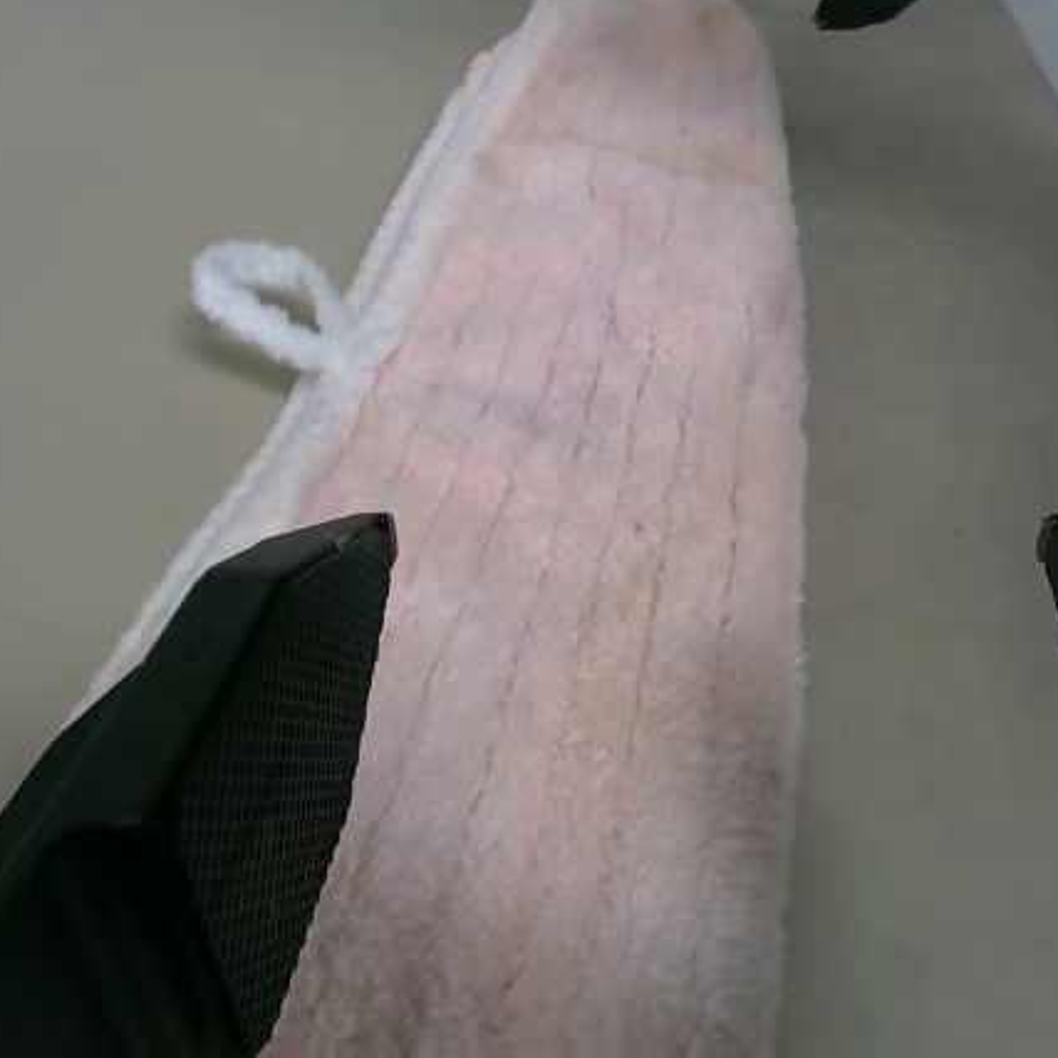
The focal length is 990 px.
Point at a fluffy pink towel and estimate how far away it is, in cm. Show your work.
Position in the image: (553, 377)
Opposite edges: (233, 491), (802, 502)
Span in the image = sqrt((802 - 233)^2 + (502 - 491)^2) = 569 px
Real span ≈ 11.4 cm
Depth = focal length * real span / span in the image = 990 * 11.4 / 569 = 19.8 cm
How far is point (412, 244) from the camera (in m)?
0.248
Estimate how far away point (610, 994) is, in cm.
12.8
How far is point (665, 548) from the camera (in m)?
0.189
